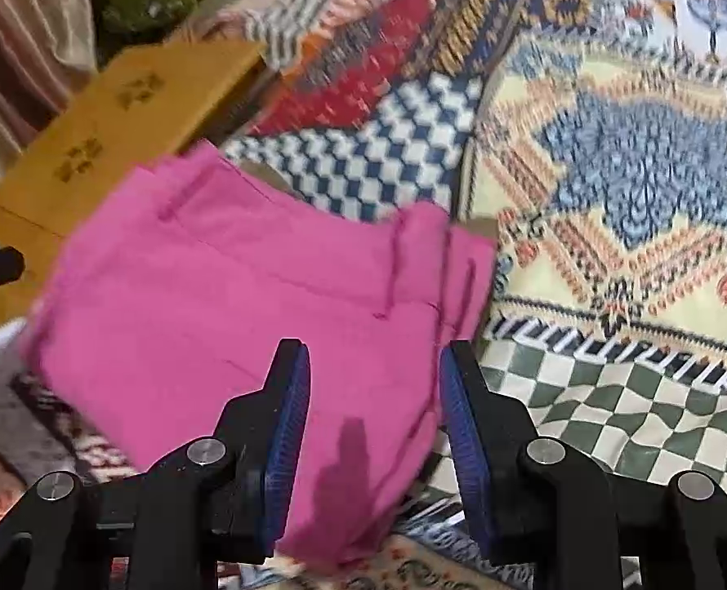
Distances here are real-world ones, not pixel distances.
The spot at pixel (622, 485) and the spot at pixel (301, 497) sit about 111mm from each other.
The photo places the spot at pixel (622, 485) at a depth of 69mm.
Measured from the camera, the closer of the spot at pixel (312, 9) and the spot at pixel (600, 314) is the spot at pixel (600, 314).
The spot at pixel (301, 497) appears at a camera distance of 155mm.
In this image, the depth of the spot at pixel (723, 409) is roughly 165mm.
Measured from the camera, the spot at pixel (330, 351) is 198mm away.
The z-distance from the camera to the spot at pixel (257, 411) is 96mm.
